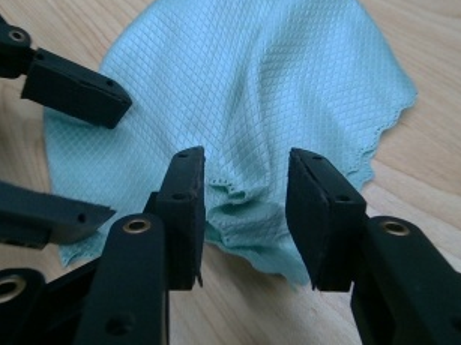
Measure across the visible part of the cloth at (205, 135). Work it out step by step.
True span ≈ 14.9 cm
Edges: (45, 135), (380, 135)
Span in the image = 380 - 45 = 335 px
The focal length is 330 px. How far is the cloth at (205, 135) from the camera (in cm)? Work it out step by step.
Depth = focal length · true span / span in the image = 330 · 14.9 / 335 = 14.7 cm
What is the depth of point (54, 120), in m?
0.146
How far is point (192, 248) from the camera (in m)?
0.071
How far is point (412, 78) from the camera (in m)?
0.162
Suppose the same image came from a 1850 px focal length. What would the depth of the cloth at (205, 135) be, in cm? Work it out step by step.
Depth = focal length · true span / span in the image = 1850 · 14.9 / 335 = 82.3 cm
